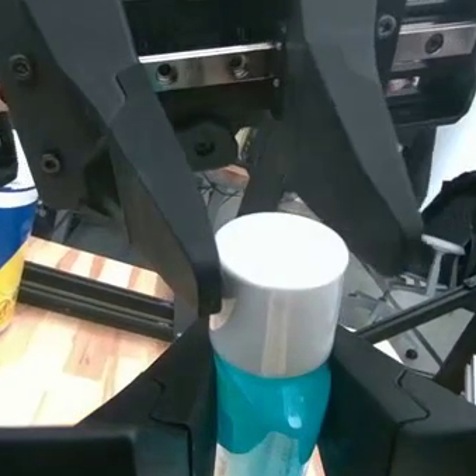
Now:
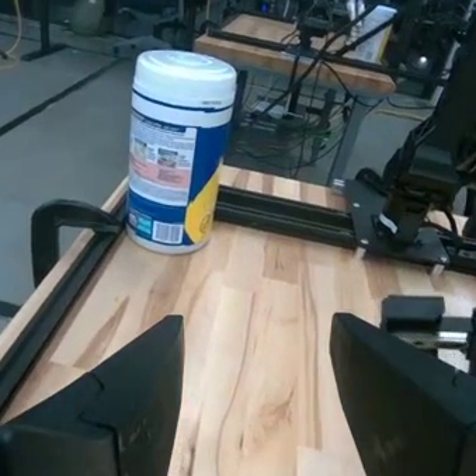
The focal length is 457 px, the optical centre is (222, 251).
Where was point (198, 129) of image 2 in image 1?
out of view
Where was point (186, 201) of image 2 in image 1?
out of view
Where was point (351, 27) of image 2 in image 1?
hidden
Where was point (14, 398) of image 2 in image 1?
out of view
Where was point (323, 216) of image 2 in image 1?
[145, 305]
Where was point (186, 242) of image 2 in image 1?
out of view
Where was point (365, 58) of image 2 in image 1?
hidden
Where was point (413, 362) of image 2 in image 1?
on the gripper
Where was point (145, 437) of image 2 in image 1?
on the gripper
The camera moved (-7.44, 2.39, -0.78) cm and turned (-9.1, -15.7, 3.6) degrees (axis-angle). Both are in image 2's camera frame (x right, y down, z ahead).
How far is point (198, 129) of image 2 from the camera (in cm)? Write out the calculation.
Same point in image 1: out of view, so can't triangulate
Depth by eye ≈ 46.3 cm
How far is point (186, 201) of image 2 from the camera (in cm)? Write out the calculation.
Same point in image 1: out of view, so can't triangulate
Depth by eye ≈ 51.0 cm
